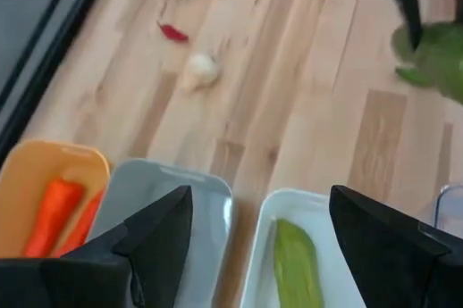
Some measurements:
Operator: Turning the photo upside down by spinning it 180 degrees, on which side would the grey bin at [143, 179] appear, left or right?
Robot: right
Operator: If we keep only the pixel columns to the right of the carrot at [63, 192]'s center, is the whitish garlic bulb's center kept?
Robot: yes
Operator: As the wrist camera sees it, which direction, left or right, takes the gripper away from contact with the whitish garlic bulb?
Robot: right
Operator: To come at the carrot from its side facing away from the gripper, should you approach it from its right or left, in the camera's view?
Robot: left
